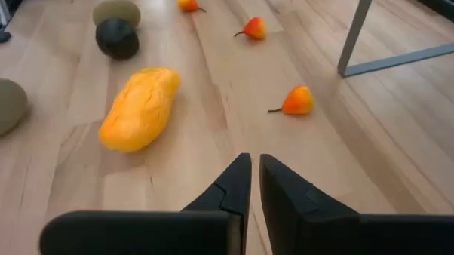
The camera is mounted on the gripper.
Seen from the wrist camera, the tiny orange-red fruit at x=187, y=1 is offset from the fingertips by 9.8 cm left.
For the fingers to point right at the small orange-red toy fruit at x=256, y=27, the wrist-cam view says move up.
Depth-wise, along the approach, the tiny orange-red fruit at x=187, y=1 lies in front of the fingers by 37.7 cm.
To be aimed dead at the tiny orange-red fruit at x=187, y=1, I should move in my camera view up.
To be level with the small orange-red toy fruit at x=256, y=27, the gripper must still advance 29.1 cm.
